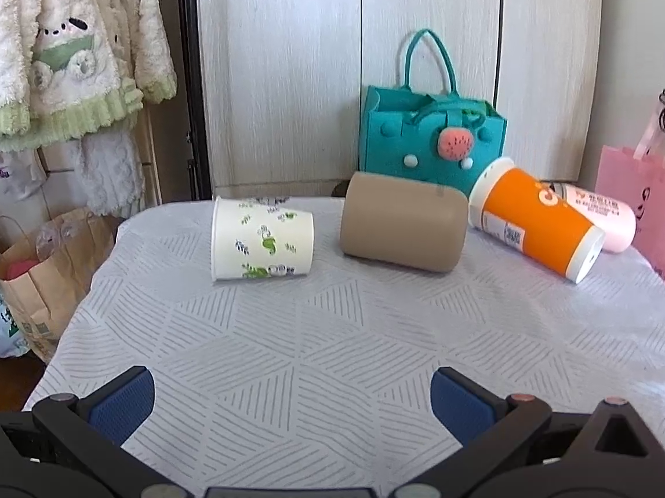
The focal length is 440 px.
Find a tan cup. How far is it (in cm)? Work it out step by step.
Pixel: (403, 229)
Edge pixels: (342, 211), (465, 234)
Size in pixels = √((465 - 342)² + (234 - 211)²) = 125 px
True size ≈ 10.6 cm
Distance from the camera = focal length · true size / size in pixels = 440 · 10.6 / 125 = 37.3 cm
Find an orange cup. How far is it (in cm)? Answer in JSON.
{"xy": [534, 224], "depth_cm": 36.8}
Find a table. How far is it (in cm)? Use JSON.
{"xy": [340, 351], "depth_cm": 29.8}
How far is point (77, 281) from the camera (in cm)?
94.5
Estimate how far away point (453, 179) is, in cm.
84.4
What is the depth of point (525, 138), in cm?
100.1
